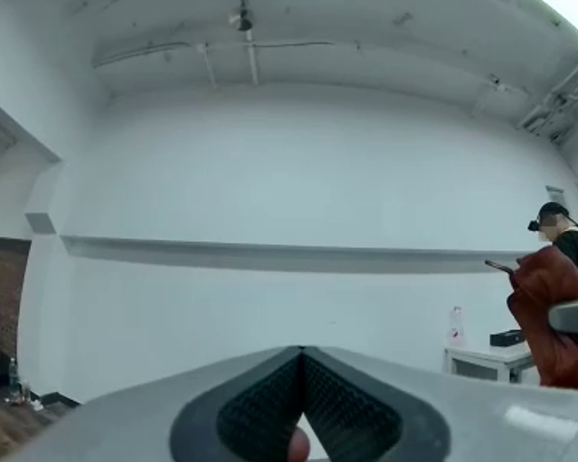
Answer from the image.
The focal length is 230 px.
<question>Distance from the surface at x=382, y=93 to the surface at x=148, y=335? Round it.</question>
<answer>around 110 in</answer>
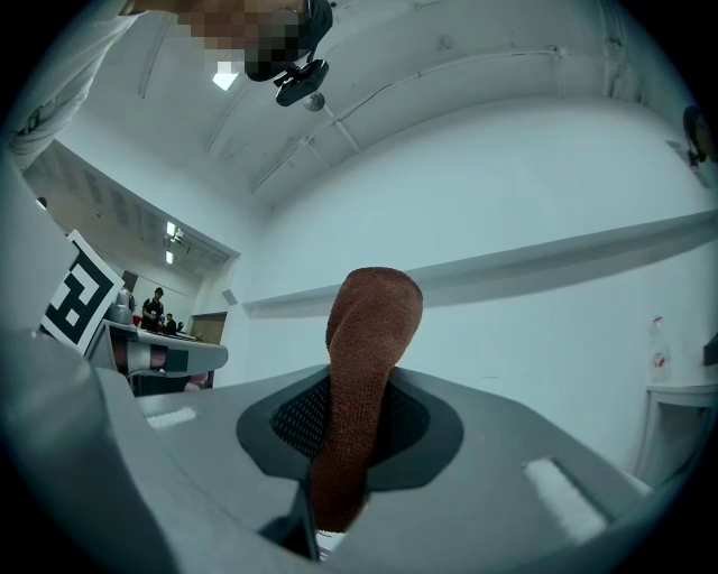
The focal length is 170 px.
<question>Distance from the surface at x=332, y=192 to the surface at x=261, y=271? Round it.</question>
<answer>around 42 in</answer>
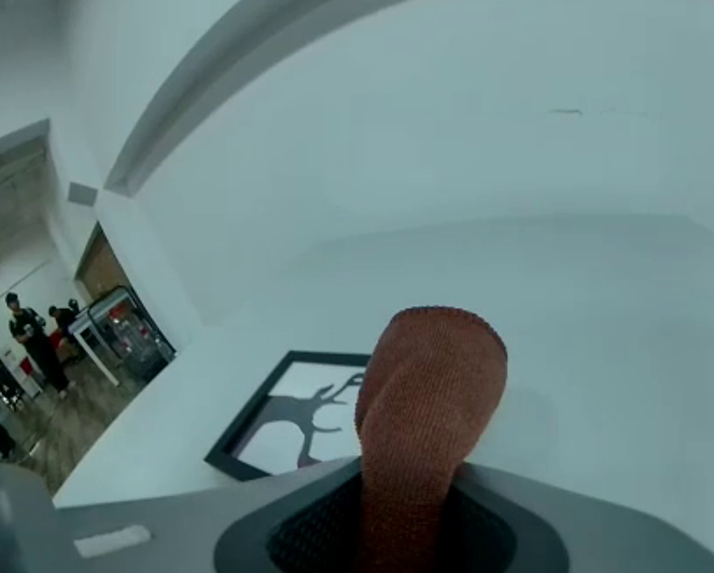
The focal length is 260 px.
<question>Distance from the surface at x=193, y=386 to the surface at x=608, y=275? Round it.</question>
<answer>around 23 in</answer>
